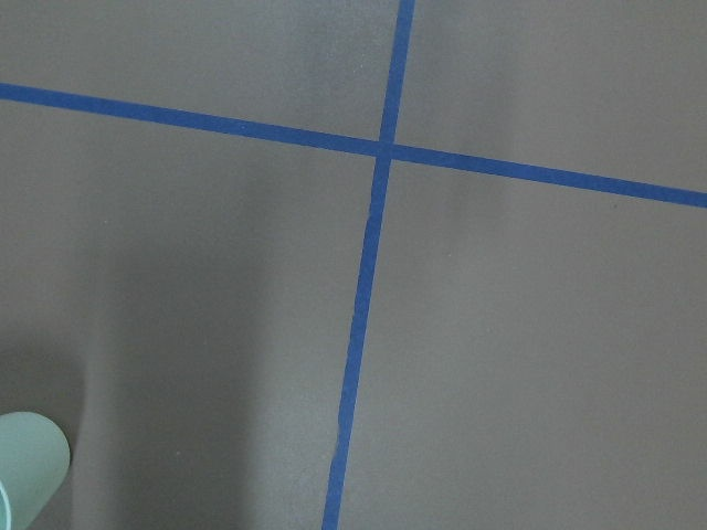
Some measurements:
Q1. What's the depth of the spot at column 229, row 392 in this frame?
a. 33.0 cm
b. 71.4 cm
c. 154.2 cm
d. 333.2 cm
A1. a. 33.0 cm

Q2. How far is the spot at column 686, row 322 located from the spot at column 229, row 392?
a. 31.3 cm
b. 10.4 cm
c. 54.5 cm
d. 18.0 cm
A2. a. 31.3 cm

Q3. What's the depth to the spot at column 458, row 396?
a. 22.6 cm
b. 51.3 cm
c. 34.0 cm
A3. c. 34.0 cm

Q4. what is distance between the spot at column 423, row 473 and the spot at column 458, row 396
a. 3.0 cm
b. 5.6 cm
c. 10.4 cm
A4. b. 5.6 cm

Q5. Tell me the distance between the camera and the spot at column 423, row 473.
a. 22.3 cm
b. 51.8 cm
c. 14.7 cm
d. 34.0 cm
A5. d. 34.0 cm

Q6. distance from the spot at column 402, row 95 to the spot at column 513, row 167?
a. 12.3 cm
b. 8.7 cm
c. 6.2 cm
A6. b. 8.7 cm

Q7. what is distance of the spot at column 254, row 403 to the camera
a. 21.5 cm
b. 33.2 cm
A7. b. 33.2 cm

